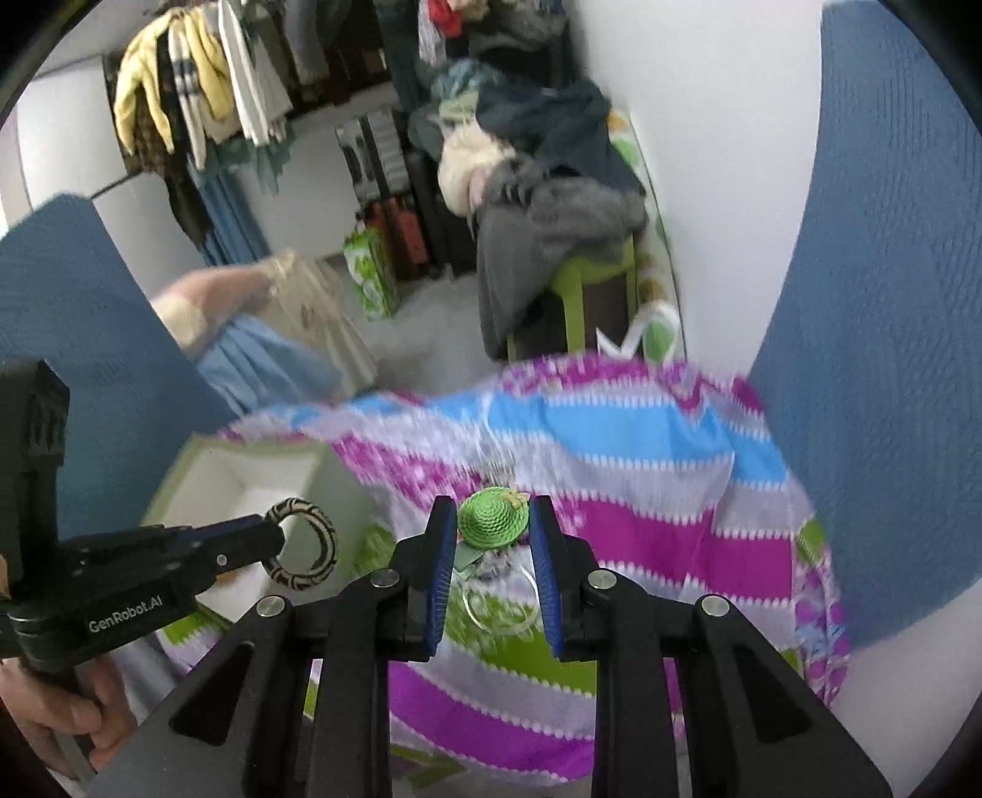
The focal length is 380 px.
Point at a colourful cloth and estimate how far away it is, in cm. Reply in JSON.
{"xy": [663, 466], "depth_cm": 33.9}
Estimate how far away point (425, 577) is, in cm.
7.9
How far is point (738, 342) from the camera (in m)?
0.513
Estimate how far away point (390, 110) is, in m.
1.102
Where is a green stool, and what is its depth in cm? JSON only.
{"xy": [577, 272], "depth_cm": 65.4}
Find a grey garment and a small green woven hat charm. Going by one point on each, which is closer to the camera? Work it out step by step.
Grey garment: at (533, 217), depth ≈ 63.4 cm
Small green woven hat charm: at (492, 519), depth ≈ 12.0 cm
Depths: 12.0 < 63.4
Closer: small green woven hat charm
